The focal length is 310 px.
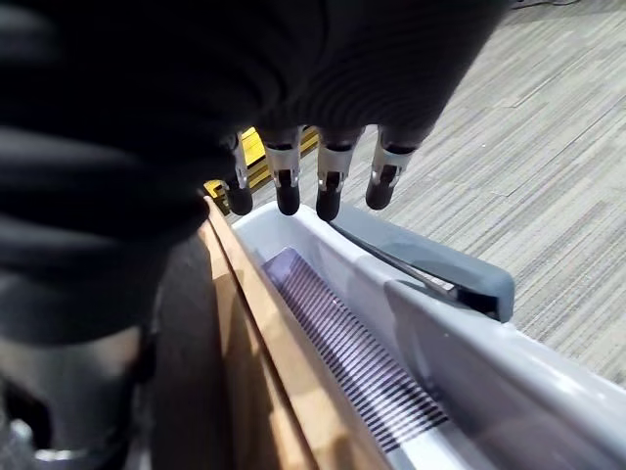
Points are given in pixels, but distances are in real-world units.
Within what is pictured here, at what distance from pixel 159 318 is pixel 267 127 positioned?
0.09 metres

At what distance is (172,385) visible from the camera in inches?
4.50

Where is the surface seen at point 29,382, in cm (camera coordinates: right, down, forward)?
(-7.2, 3.6, 8.3)

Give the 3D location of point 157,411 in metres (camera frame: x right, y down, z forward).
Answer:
(-0.046, 0.054, 0.102)

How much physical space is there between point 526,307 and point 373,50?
527 millimetres

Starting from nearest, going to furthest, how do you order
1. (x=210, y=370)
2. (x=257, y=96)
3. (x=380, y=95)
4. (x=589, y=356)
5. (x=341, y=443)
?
(x=257, y=96) < (x=380, y=95) < (x=341, y=443) < (x=210, y=370) < (x=589, y=356)

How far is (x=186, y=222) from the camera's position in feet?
0.23

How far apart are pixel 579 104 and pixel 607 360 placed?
58.6cm

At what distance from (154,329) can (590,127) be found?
0.85m

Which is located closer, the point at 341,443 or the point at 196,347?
the point at 341,443

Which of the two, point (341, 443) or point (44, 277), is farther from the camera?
point (341, 443)

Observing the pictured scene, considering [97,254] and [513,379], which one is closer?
[97,254]

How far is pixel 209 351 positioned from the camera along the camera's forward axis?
0.564 feet

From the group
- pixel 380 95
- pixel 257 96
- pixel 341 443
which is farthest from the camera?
pixel 341 443

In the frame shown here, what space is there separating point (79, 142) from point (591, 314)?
22.92 inches

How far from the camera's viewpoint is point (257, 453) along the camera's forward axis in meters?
0.13

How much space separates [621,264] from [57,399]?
0.63 m

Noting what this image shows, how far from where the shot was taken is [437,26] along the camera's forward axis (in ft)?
0.23

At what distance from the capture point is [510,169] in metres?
0.64

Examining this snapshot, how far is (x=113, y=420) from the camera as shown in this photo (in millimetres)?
91

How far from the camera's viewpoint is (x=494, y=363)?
180mm

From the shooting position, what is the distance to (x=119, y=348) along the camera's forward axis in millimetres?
90

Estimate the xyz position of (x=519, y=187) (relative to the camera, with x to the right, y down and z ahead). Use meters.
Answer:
(0.432, -0.120, 0.602)
